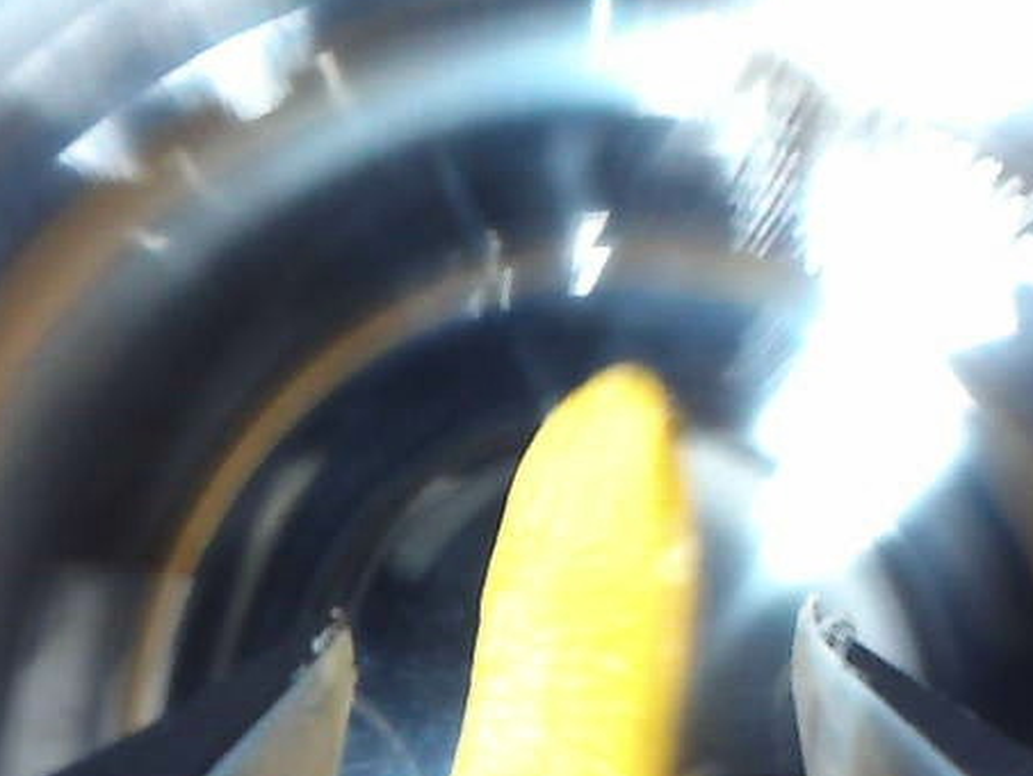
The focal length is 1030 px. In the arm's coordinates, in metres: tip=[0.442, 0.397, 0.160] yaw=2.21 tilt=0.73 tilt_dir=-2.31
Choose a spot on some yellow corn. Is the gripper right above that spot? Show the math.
Yellow corn: pixel (582, 651)
Going straight down, the gripper lands at: (637, 721)
Error right in the picture: about -0.009 m
Error up in the picture: about 0.012 m
Picture right, in the arm's axes = (cos(yaw), sin(yaw)) = (cos(2.21), sin(2.21)) = (-0.597, 0.803)
Picture up, in the arm's axes = (-sin(yaw), cos(yaw)) = (-0.803, -0.597)
Move = error right * picture right + error up * picture up = -0.009 * (-0.597, 0.803) + 0.012 * (-0.803, -0.597) = (-0.004, -0.014) m
New position = tip + move = (0.442, 0.397) + (-0.004, -0.014) = (0.438, 0.383) m
Distance to move = sqrt((-0.004)^2 + (-0.014)^2) = 0.015 m
Lined up (within 0.02 m)? 0.015 < 0.02, so yes
